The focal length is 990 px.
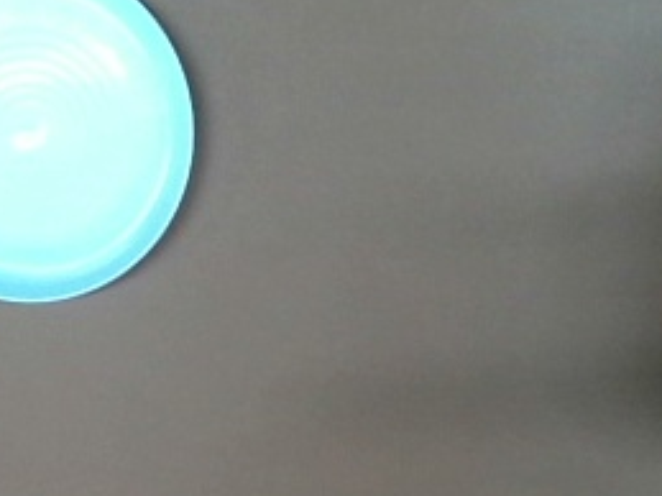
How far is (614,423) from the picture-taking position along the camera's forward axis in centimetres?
59.9

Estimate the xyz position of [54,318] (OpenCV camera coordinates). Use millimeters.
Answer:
(-162, 41, 568)

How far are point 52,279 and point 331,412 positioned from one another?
18.0 centimetres

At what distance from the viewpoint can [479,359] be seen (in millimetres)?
588

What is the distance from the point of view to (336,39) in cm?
56.3

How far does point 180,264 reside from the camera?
57.0 cm

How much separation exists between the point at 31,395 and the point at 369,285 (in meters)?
0.210

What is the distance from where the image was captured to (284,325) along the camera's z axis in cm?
57.8

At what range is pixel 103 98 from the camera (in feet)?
1.805

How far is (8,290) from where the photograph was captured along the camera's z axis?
1.808 feet

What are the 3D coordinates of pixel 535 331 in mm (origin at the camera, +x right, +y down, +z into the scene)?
(117, 50, 589)

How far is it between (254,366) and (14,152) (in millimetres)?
183

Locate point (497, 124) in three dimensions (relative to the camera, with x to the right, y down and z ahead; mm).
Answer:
(90, -66, 574)

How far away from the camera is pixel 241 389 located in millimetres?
581

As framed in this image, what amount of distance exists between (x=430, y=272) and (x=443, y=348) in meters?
0.046

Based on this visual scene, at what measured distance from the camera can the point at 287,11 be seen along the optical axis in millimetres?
560

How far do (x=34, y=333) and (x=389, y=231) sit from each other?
0.215 m

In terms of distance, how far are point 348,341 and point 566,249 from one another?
133mm
